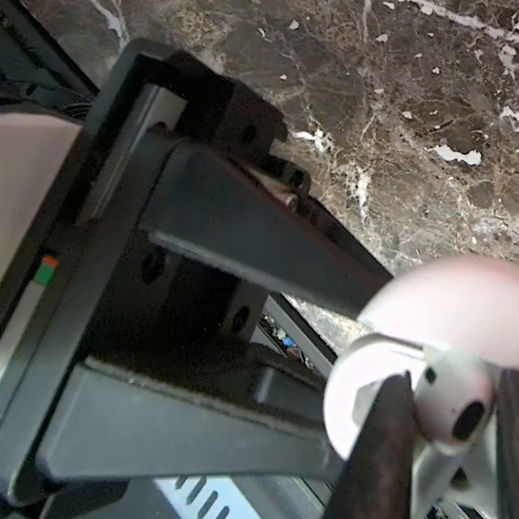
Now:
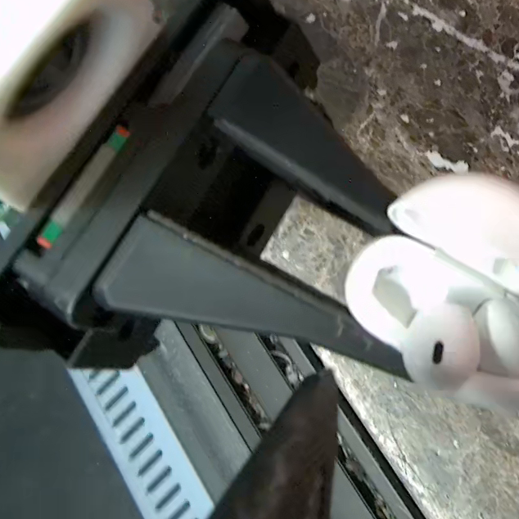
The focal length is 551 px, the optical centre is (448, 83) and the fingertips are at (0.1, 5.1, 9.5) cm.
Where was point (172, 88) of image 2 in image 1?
[101, 196]
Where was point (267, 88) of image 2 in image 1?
[208, 180]
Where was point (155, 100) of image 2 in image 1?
[83, 215]
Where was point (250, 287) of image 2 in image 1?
[216, 426]
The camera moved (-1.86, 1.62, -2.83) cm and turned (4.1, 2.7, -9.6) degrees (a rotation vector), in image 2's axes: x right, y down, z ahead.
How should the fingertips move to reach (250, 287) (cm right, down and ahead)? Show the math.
Same point in image 1: (216, 426)
Lens distortion: small
With the camera's turn undone = (216, 426) rotated by (-4.1, -2.7, 9.6) degrees = (111, 443)
Disparity in y = 443 - 287 = 156 px
Pixels from centre = 443 - 83 = 360 px
Depth = (focal length × move down - pixels from centre × move ahead) / disparity = (551 × 1.62 - 360 × (-2.83)) / 156 = (892.62 - (-1018.8)) / 156 = 1911.42 / 156 = 12.3 cm
Right of the camera ≈ -4.4 cm
Down from the camera ≈ 4.2 cm
Offset = (right, down, depth) - fingertips = (-4.4, 4.2, 12.3) - (0.1, 5.1, 9.5) = (-4.5, -0.9, 2.8) cm
Between the fingers? no
